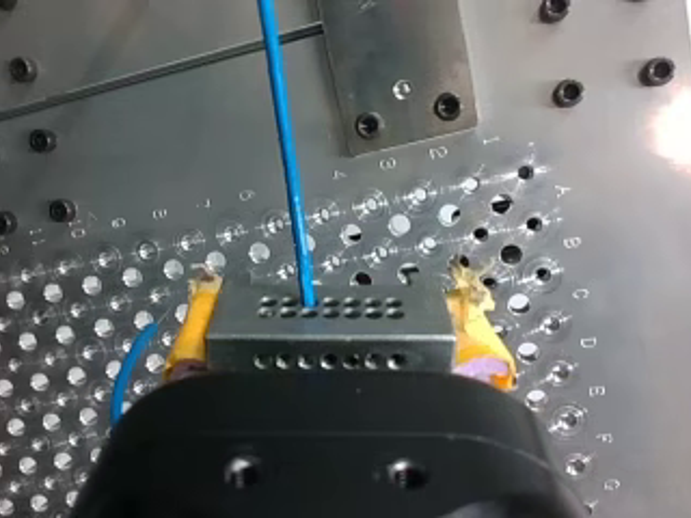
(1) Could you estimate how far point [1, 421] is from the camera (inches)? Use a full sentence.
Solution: The camera sees point [1, 421] at a depth of 12.2 inches.
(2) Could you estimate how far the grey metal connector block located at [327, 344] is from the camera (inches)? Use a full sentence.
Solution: The camera sees the grey metal connector block located at [327, 344] at a depth of 4.1 inches.
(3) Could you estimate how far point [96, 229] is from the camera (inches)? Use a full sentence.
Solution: The camera sees point [96, 229] at a depth of 11.5 inches.
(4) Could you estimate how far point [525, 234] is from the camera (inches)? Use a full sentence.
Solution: The camera sees point [525, 234] at a depth of 10.8 inches.
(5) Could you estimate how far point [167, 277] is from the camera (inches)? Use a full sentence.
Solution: The camera sees point [167, 277] at a depth of 11.5 inches.
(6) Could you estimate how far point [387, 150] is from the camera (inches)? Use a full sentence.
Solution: The camera sees point [387, 150] at a depth of 11.0 inches.
